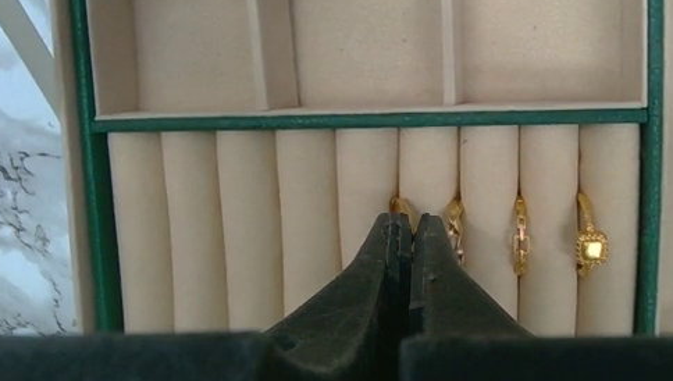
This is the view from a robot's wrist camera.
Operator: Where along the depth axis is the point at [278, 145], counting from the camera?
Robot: 16 centimeters.
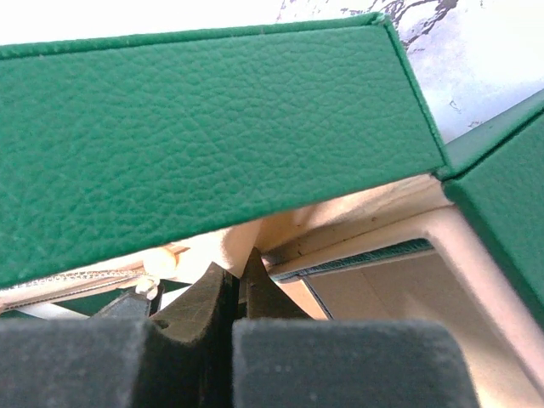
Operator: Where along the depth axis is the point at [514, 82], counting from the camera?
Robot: 10 centimeters.
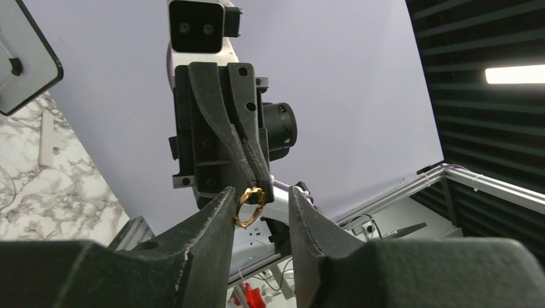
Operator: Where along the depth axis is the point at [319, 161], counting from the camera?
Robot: 84 centimeters.
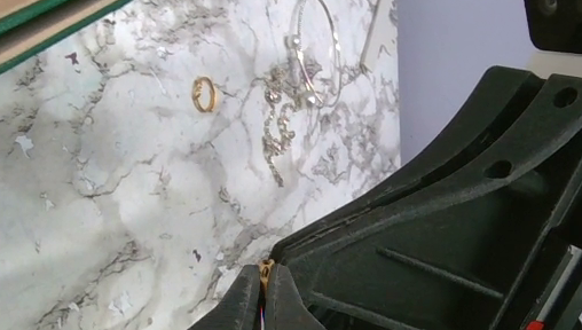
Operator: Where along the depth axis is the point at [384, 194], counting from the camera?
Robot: 17 centimeters.
